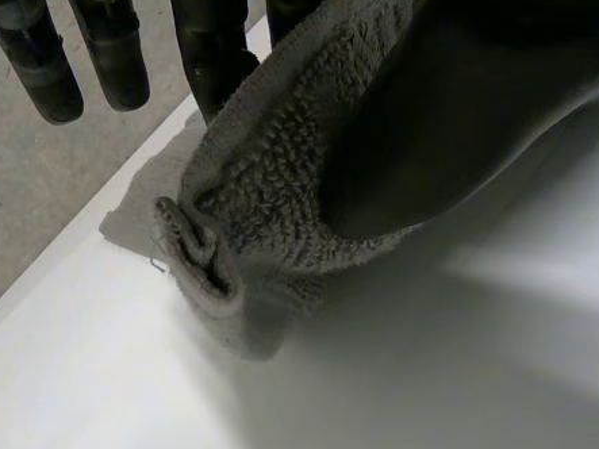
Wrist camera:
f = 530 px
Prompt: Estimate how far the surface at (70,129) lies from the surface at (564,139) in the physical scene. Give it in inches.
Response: roughly 22.1 in

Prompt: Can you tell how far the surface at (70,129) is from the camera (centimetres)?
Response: roughly 60.3 cm

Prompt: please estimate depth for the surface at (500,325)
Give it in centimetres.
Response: roughly 13.5 cm

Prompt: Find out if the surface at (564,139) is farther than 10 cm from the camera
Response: yes

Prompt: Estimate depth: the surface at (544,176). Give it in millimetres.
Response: roughly 161 mm

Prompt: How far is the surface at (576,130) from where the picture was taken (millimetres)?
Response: roughly 166 mm

